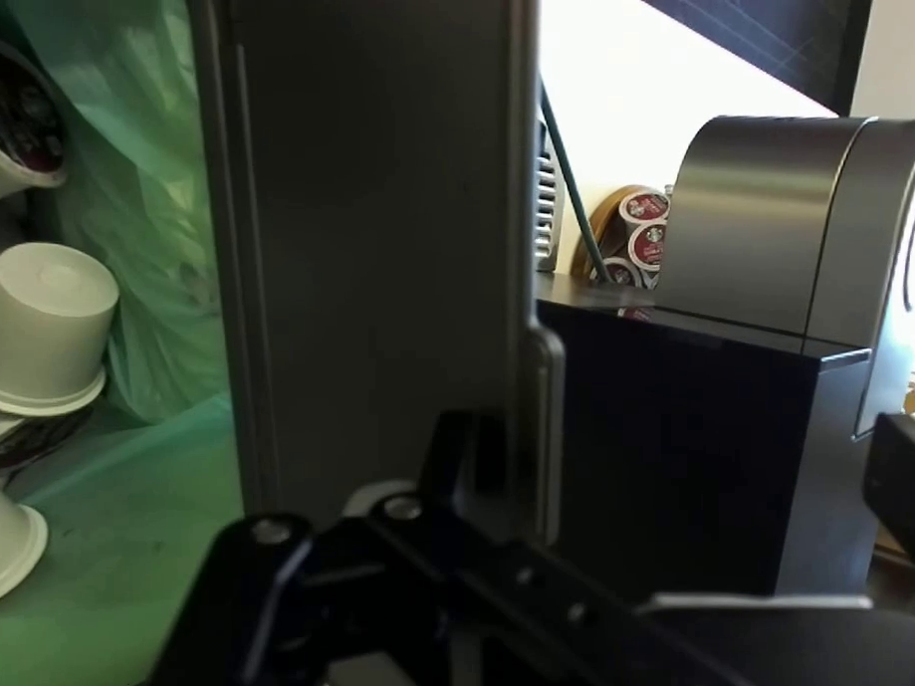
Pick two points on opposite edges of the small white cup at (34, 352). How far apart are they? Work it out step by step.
Actual span: about 6.2 cm
Endpoints: (5, 411), (83, 254)
Span in pixels = sqrt((83 - 5)^2 + (411 - 254)^2) = 175 px
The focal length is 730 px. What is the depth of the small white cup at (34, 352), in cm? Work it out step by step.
Distance = focal length * actual span / span in pixels = 730 * 6.2 / 175 = 25.9 cm
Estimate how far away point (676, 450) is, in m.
0.346
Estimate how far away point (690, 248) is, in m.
0.415
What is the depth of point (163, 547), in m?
0.260
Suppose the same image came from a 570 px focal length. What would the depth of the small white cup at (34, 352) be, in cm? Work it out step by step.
Distance = focal length * actual span / span in pixels = 570 * 6.2 / 175 = 20.2 cm
